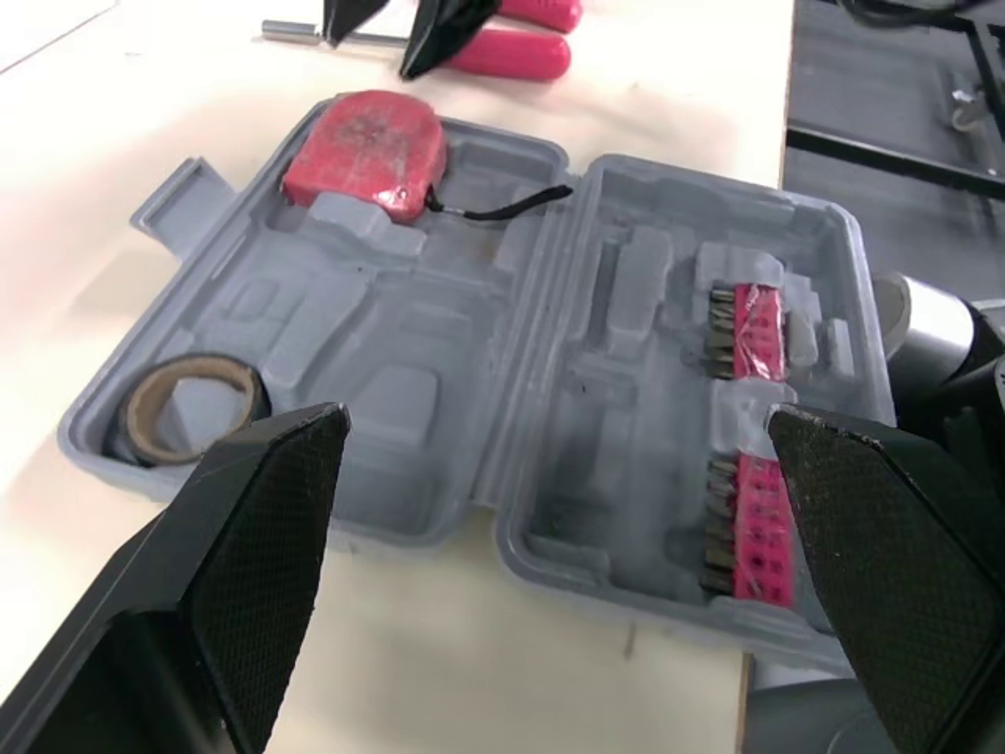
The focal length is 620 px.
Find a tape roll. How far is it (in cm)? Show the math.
Pixel: (927, 322)
Edge pixels: (919, 281), (937, 385)
Apparent size = sqrt((937 - 919)**2 + (385 - 281)**2) = 106 px
True size ~ 4.7 cm
Depth = focal length * true size / apparent size = 620 * 4.7 / 106 = 27.5 cm
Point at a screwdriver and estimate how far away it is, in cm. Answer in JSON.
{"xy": [525, 55], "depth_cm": 34.4}
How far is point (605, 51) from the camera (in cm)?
38.2
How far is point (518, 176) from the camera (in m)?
0.28
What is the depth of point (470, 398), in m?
0.21
